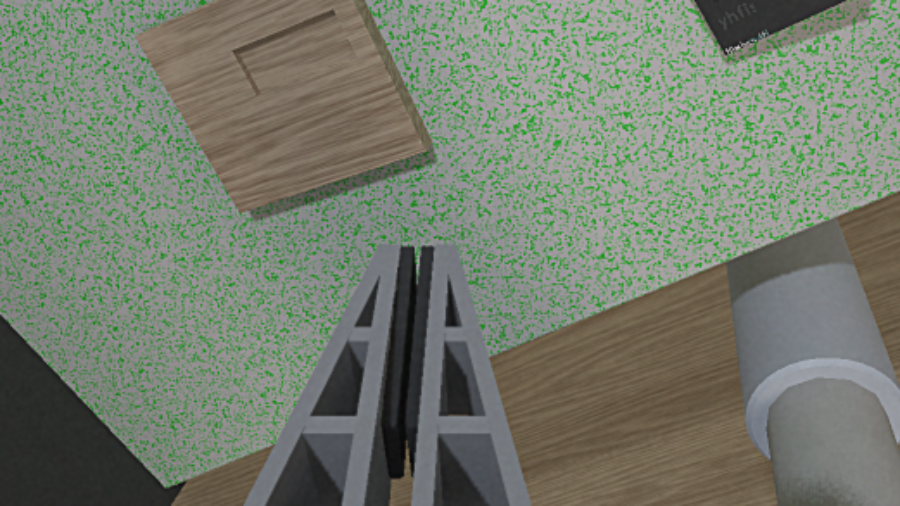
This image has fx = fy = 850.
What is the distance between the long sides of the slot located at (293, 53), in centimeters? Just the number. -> 2.7
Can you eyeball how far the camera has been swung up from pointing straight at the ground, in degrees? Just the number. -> 34
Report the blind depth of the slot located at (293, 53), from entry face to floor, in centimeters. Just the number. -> 0.5
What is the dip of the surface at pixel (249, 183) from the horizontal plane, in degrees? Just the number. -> 0
